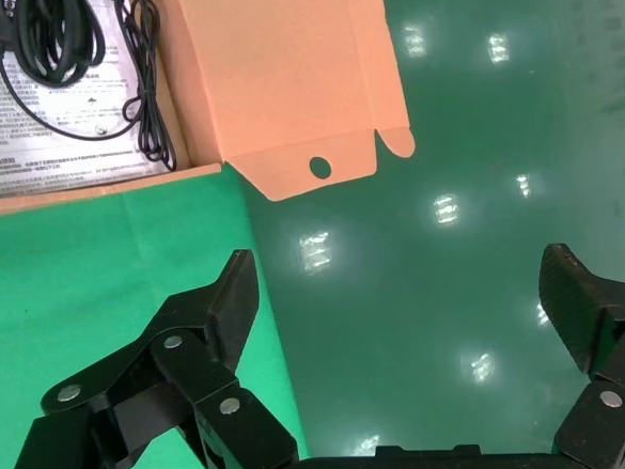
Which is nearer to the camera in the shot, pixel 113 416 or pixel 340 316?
pixel 113 416

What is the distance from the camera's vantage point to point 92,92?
39.9 cm

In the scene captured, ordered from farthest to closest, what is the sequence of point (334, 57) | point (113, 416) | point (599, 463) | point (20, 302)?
1. point (334, 57)
2. point (20, 302)
3. point (113, 416)
4. point (599, 463)

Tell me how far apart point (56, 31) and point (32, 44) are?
0.021 metres

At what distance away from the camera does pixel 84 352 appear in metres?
0.384

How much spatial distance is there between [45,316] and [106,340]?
4.7 cm

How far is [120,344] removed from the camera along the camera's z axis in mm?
400

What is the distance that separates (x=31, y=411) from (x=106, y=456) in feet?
1.072

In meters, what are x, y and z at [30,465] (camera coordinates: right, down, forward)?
(-0.044, 0.037, 0.079)

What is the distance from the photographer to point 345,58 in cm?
49.4

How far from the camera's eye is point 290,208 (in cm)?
51.4

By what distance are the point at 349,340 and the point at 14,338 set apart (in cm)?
33.6

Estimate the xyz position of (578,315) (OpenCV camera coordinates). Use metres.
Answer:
(0.071, 0.022, 0.116)

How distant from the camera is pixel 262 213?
19.36 inches

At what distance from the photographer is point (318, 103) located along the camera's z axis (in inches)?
18.71

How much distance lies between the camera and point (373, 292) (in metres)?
0.597

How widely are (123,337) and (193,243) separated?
3.88 inches

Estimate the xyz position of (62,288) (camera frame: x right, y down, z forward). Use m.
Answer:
(-0.189, 0.042, 0.378)

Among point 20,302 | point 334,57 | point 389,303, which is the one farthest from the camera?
point 389,303

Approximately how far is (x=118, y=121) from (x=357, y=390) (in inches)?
15.46

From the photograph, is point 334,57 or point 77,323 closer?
point 77,323

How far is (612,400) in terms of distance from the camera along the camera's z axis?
7.5 cm

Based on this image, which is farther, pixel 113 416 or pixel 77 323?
pixel 77 323
